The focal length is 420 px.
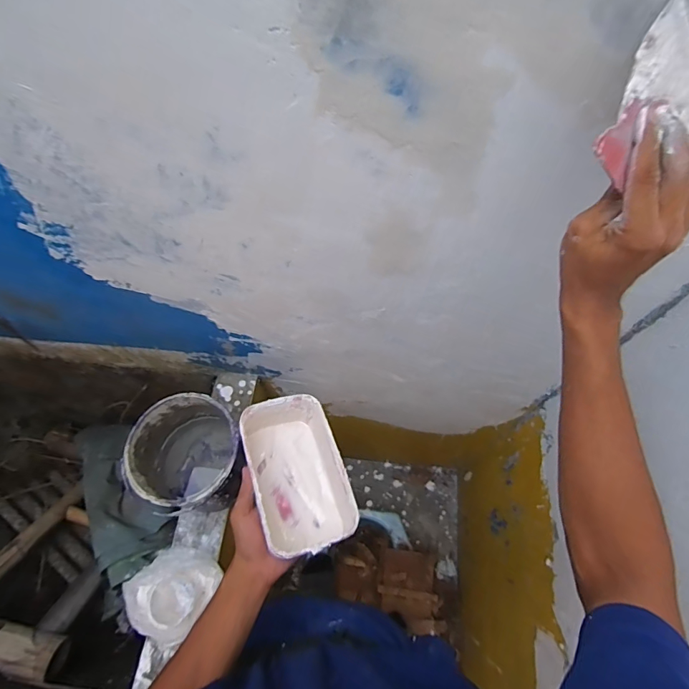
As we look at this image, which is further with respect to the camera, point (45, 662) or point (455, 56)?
point (45, 662)

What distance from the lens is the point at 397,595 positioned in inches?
54.80

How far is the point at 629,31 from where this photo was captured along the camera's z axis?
0.29 m

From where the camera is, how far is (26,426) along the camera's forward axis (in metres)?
1.46

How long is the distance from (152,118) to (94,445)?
110.6 cm

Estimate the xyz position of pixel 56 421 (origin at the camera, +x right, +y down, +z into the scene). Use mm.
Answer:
(-1060, 283, 1529)

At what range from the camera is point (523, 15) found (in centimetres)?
28.7

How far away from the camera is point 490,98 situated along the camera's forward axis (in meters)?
0.34

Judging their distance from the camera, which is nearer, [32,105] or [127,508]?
[32,105]

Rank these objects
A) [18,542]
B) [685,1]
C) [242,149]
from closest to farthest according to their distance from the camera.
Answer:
[685,1], [242,149], [18,542]

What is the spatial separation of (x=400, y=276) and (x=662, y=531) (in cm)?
37.7

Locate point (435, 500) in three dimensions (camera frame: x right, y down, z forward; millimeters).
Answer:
(338, 584, 1553)

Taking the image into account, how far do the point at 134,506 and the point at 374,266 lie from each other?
0.95 metres

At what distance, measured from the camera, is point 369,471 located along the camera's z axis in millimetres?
1610

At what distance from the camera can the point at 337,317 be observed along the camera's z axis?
2.249 feet

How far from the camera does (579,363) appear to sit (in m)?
0.36

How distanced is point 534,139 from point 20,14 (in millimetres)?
435

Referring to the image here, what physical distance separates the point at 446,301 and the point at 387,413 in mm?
559

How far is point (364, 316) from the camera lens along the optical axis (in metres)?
0.67

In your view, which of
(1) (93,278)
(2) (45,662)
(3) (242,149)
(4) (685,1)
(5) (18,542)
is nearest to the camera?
(4) (685,1)

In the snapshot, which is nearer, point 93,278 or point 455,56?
point 455,56

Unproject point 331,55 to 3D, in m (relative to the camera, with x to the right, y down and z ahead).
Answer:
(-0.010, -0.227, 0.326)

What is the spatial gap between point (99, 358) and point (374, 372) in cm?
64.2
